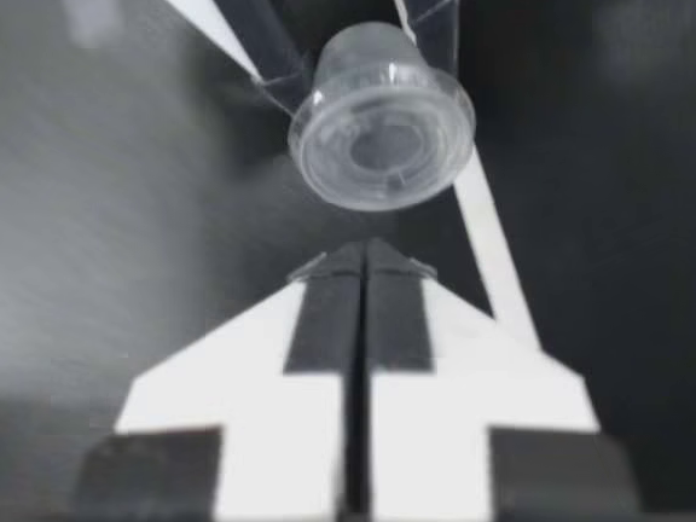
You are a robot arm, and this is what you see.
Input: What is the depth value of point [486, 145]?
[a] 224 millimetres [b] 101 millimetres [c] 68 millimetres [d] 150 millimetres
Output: [a]
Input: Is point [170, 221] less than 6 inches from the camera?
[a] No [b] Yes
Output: [a]
